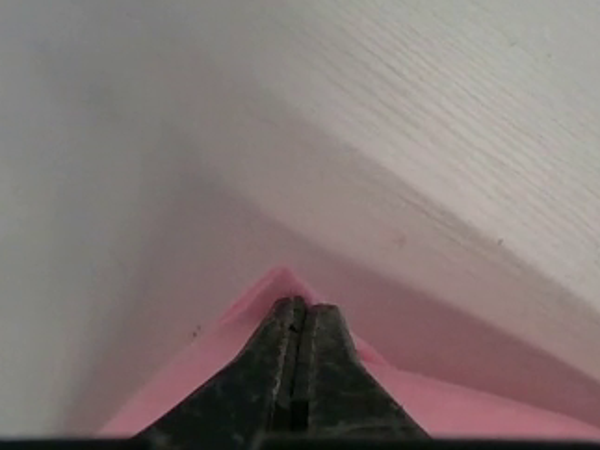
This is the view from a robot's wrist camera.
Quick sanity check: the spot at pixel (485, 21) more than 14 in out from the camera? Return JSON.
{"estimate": false}
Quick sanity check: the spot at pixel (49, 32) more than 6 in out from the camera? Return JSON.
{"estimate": true}
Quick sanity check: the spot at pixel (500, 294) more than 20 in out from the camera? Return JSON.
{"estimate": false}
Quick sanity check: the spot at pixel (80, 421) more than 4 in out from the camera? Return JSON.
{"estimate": true}
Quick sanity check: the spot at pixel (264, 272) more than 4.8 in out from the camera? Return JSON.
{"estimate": true}
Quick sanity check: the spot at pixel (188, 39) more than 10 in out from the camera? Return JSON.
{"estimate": false}
